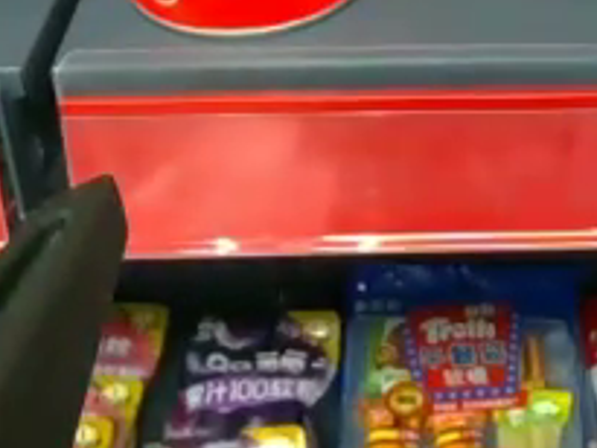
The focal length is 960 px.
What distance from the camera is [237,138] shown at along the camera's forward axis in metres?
0.237

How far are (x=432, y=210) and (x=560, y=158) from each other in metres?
0.034

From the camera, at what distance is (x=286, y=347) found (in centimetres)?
66.2

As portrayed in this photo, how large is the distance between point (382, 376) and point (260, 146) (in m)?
0.402

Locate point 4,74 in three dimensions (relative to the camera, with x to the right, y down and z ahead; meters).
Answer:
(-0.071, -0.037, 0.250)

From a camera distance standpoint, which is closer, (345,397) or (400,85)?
(400,85)

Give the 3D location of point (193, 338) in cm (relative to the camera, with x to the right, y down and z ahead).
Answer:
(-7.1, 8.2, 68.6)

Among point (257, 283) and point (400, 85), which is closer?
point (400, 85)

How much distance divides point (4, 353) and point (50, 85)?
17.2 centimetres

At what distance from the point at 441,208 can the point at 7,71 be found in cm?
11.3

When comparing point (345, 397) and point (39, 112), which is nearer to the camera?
point (39, 112)

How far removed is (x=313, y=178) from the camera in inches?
9.31

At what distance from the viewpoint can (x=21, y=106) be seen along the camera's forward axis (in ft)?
0.826

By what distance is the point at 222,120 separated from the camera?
236 mm

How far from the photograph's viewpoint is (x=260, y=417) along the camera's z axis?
62.5cm

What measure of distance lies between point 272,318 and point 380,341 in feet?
0.290

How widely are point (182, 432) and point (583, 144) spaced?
18.05 inches

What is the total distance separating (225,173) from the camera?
0.239 meters

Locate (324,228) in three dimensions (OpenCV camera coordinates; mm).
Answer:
(7, 1, 240)

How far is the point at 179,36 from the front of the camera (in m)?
0.251

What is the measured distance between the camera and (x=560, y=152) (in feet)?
0.745
